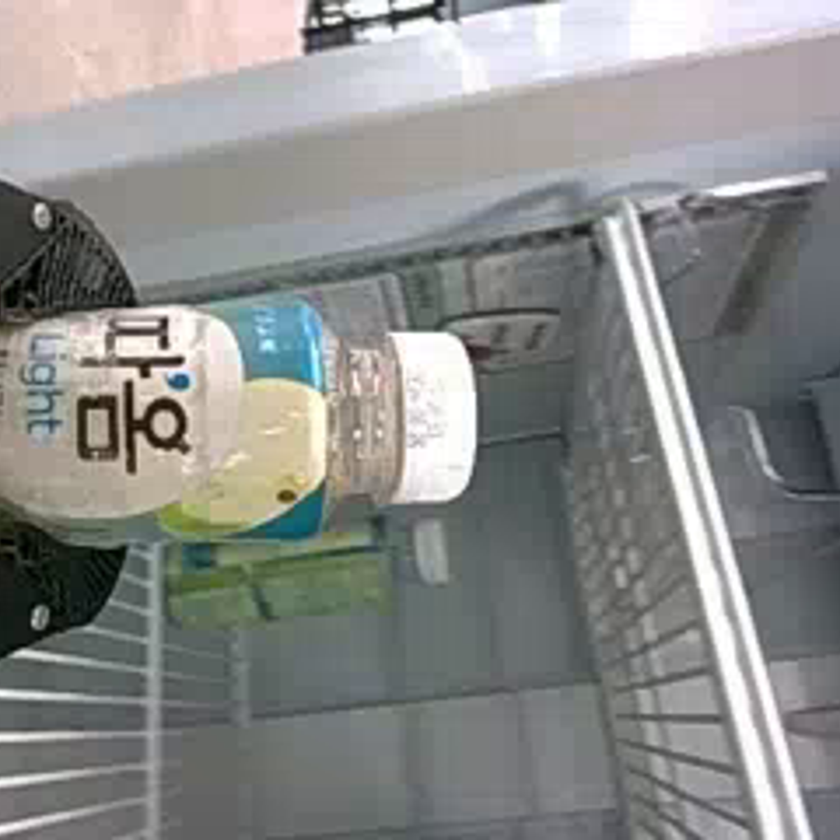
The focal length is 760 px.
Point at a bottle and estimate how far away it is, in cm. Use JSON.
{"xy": [159, 425], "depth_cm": 14.6}
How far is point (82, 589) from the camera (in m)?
0.170
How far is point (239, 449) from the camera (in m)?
0.148
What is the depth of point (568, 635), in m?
0.587
